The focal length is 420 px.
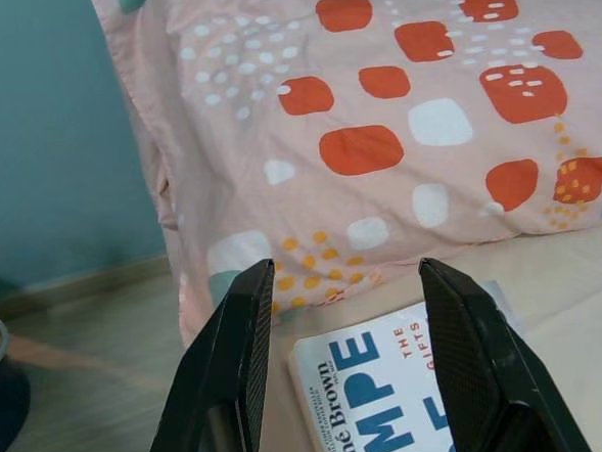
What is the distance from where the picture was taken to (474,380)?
7.5 cm

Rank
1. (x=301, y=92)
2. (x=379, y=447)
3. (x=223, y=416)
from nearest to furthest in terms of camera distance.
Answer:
(x=223, y=416) → (x=379, y=447) → (x=301, y=92)

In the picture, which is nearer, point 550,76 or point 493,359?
point 493,359

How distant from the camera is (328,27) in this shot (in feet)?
1.35

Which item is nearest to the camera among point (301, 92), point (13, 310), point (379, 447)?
point (379, 447)

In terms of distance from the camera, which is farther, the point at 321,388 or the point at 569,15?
the point at 569,15

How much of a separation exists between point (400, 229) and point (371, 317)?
0.284ft

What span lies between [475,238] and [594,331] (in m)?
0.14

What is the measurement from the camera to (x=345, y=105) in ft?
1.24

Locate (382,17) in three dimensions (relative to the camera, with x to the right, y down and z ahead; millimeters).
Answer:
(84, -213, 419)

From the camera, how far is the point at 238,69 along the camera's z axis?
1.309 ft

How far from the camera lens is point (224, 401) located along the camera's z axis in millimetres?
67

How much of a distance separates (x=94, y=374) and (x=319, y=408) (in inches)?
25.69

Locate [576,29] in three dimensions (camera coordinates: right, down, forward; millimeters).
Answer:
(307, -219, 450)

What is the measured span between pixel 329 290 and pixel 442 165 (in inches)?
6.24

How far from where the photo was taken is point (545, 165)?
403 mm

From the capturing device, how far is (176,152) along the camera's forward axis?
461 mm

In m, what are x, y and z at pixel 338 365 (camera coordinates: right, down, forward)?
(0.032, 0.119, 0.353)

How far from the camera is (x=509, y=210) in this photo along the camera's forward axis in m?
0.41

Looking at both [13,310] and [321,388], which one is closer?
[321,388]

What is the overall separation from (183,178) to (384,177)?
0.22 metres

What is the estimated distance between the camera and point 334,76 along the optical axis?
0.39 metres

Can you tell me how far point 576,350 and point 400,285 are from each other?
17.2 centimetres
